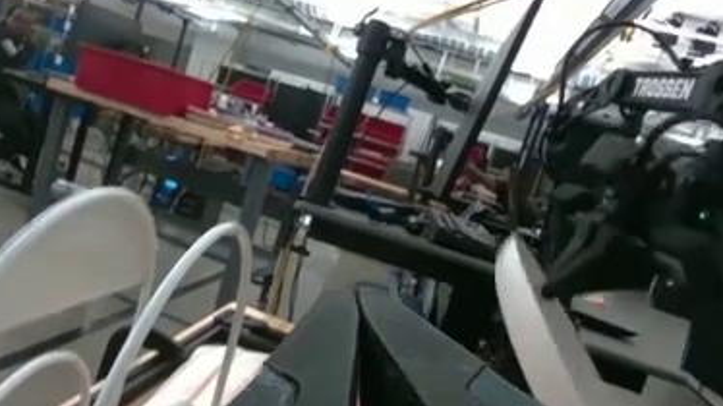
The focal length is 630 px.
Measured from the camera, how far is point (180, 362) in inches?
25.00

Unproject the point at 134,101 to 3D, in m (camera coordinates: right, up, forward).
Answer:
(-1.052, 0.469, 2.806)

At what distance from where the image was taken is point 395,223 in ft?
4.287

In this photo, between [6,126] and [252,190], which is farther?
[6,126]

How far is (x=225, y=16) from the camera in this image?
198.04 inches

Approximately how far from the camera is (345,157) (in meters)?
1.251

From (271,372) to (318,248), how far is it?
133.1cm

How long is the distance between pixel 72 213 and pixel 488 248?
105.5 cm

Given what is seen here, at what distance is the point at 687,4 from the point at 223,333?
481.7 centimetres

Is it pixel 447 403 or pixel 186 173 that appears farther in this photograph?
pixel 186 173

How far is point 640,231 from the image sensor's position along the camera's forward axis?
53.7cm

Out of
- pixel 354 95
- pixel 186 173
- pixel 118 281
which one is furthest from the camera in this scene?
pixel 186 173

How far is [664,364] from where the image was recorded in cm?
121.7

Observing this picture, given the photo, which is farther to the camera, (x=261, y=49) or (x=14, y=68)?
(x=261, y=49)

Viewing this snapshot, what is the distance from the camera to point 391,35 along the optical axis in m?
1.197

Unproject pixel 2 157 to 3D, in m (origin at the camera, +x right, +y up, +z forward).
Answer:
(-2.660, 0.337, 4.394)

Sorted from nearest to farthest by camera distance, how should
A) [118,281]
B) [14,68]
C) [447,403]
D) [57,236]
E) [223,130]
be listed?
[447,403]
[57,236]
[118,281]
[223,130]
[14,68]

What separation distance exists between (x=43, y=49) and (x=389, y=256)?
4342mm

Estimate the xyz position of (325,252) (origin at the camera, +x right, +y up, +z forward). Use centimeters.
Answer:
(-9.0, -11.9, 151.5)

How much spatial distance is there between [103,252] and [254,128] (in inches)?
111.61

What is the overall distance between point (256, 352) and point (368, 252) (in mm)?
558

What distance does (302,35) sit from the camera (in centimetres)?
502.2

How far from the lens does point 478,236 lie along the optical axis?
129.8 centimetres
